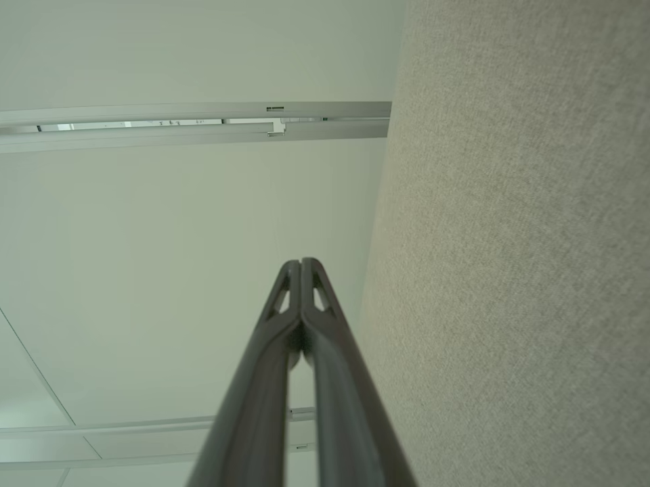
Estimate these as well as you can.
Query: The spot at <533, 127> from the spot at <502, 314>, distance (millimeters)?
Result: ~98 mm
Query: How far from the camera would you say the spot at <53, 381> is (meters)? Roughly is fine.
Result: It's 0.92 m away.
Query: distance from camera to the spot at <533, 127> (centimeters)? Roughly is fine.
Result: Maybe 17 cm.
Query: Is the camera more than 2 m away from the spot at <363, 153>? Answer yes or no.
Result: no
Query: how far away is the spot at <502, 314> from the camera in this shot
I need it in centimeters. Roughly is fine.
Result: It's roughly 19 cm from the lens.
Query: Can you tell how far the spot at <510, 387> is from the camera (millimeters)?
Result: Around 189 mm.
